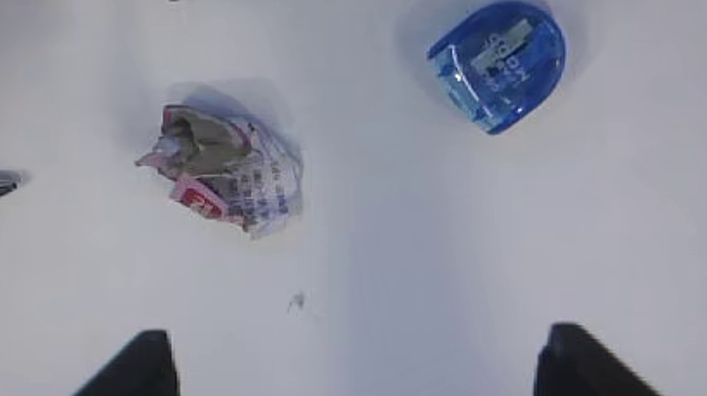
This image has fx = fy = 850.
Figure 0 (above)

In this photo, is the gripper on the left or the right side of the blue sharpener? left
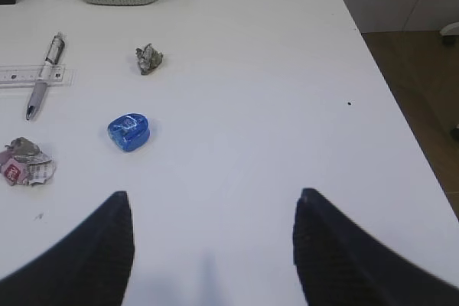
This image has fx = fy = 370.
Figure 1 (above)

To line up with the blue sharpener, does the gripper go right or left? left
